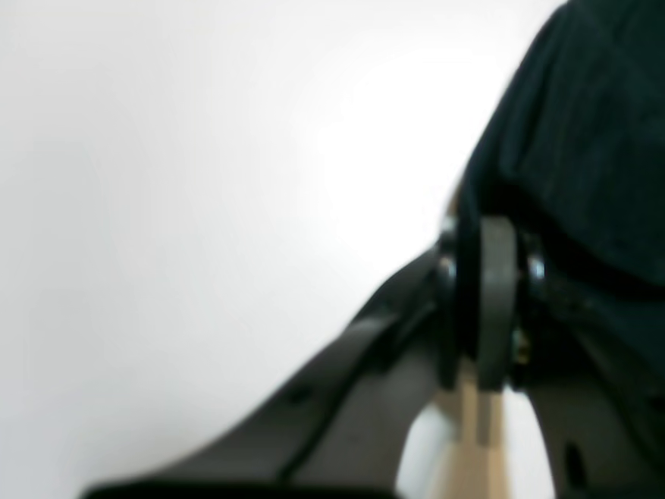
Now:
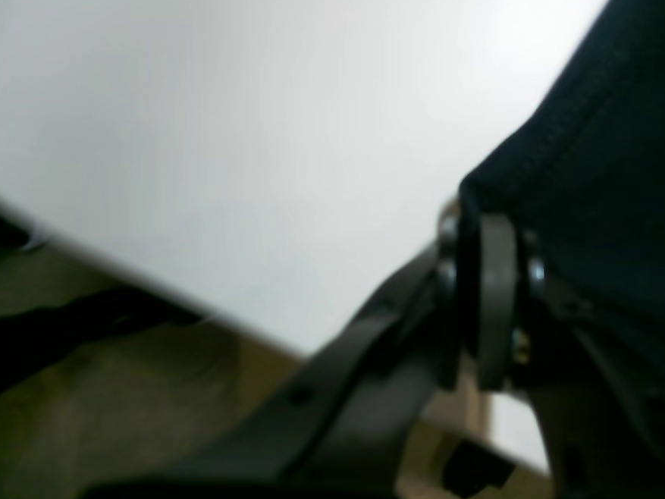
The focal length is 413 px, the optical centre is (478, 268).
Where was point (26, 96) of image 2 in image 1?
out of view
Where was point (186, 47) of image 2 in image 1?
out of view
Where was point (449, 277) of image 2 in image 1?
on the gripper
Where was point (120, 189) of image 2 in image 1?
out of view
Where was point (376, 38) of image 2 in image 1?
out of view
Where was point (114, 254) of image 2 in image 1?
out of view
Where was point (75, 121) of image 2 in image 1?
out of view
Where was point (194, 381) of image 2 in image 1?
out of view
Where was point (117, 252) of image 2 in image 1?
out of view
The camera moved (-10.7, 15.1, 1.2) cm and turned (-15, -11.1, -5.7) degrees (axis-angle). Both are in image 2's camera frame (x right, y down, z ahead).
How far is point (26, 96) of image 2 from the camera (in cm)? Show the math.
Same point in image 1: out of view, so can't triangulate
Depth by eye ≈ 11.8 cm
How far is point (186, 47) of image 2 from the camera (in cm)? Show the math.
Same point in image 1: out of view, so can't triangulate
Depth by eye ≈ 12.2 cm
